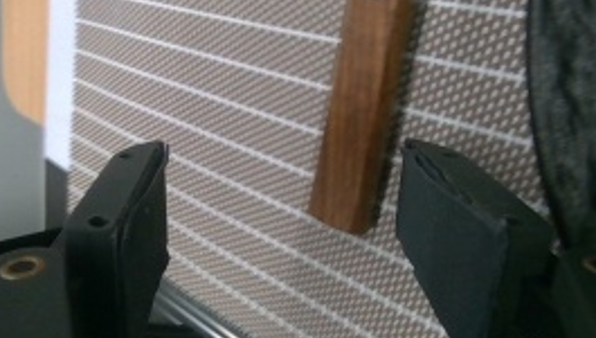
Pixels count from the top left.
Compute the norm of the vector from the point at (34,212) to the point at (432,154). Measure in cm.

about 136.6 centimetres

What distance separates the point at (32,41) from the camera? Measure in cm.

about 25.8 centimetres

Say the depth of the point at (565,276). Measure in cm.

about 6.9 centimetres

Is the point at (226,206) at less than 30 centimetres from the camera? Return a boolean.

true

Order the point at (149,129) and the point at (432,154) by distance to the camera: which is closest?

the point at (432,154)

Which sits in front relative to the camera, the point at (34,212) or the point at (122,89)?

the point at (122,89)

